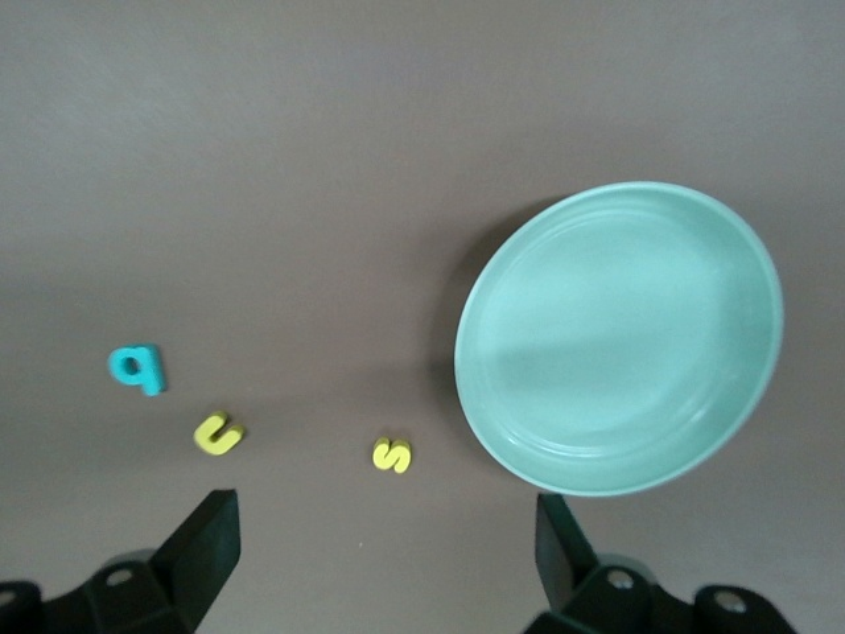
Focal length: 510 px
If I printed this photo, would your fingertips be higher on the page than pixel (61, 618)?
yes

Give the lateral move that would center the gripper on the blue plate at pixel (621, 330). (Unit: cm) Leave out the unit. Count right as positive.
13.6

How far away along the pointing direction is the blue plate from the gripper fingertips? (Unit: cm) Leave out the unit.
16.2

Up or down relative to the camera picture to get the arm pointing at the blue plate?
up

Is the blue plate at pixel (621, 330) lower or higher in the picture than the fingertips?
higher

